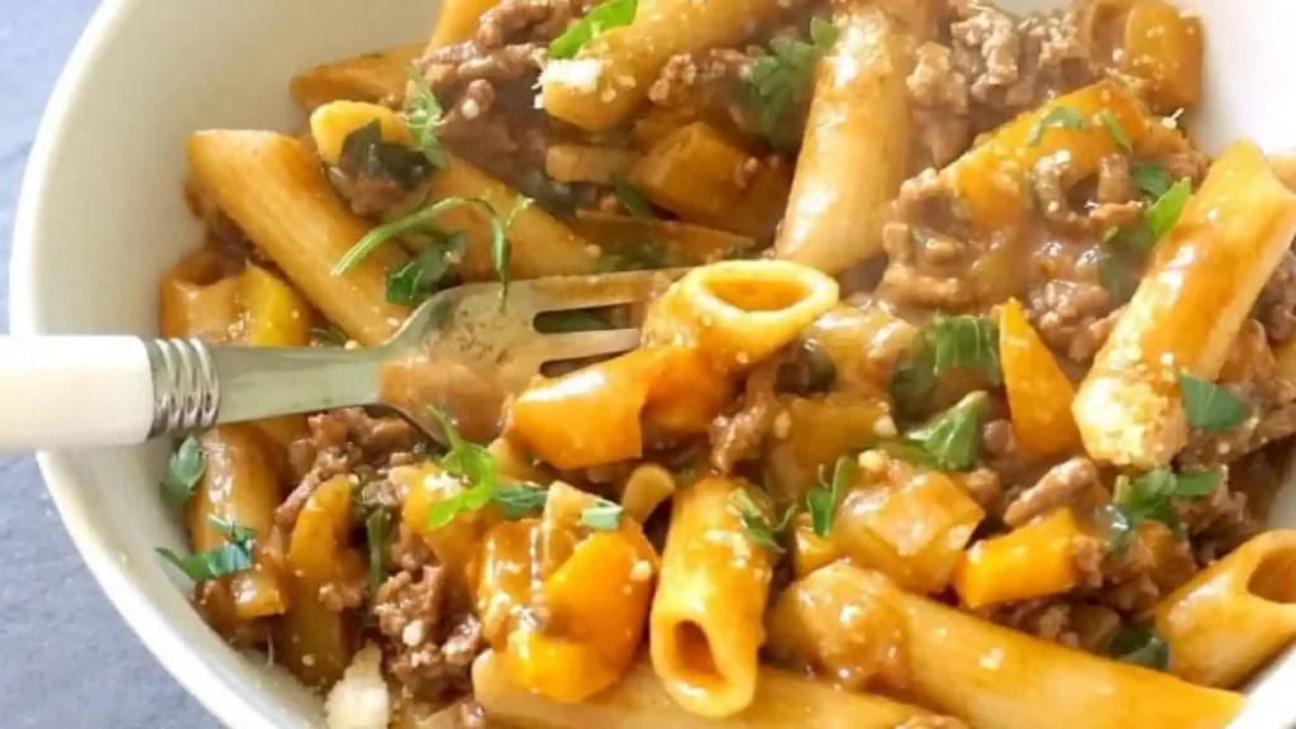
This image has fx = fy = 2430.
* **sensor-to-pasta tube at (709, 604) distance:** 23 centimeters
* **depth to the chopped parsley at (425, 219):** 27 centimeters
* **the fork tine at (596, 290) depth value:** 27 centimeters
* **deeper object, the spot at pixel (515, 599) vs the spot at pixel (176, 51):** the spot at pixel (176, 51)
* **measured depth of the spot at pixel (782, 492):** 25 centimeters
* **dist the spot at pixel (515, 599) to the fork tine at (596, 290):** 4 centimeters
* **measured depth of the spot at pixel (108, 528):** 25 centimeters
